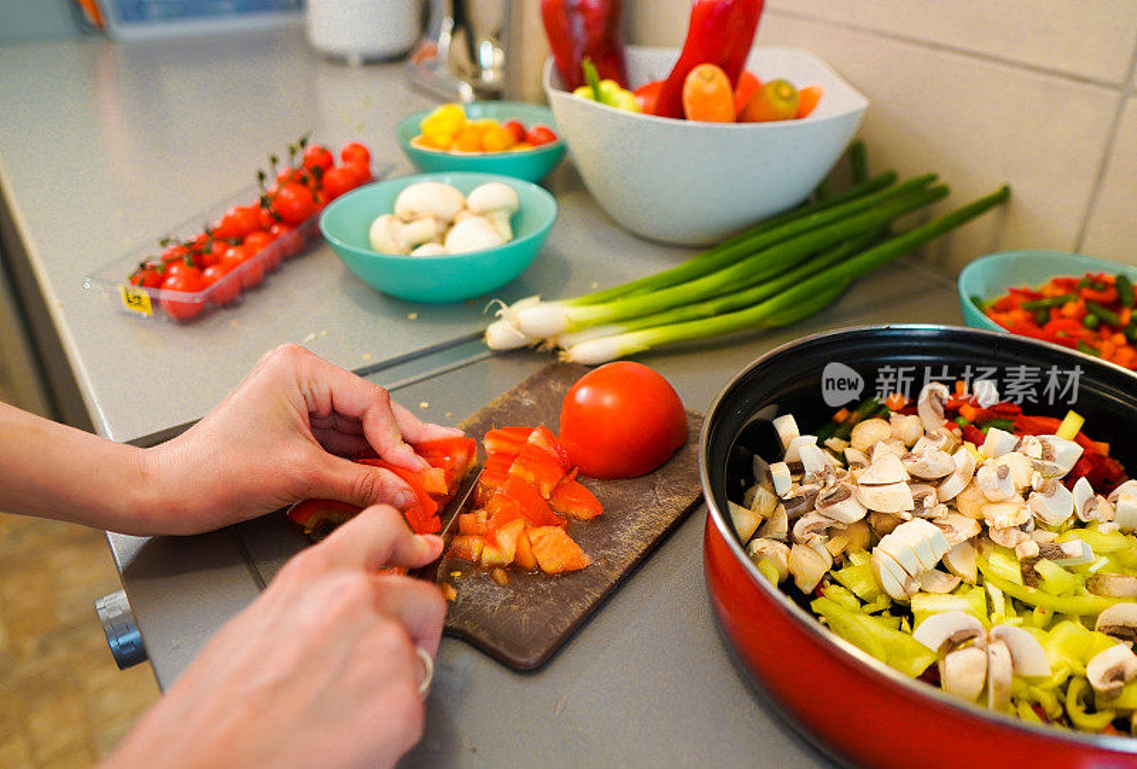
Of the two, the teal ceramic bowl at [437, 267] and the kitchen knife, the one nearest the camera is the kitchen knife.
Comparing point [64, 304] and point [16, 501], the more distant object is point [64, 304].
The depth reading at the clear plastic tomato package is seventy-six centimetres.
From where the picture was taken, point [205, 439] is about fifty centimetres away.
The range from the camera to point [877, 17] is seventy-nine centimetres.
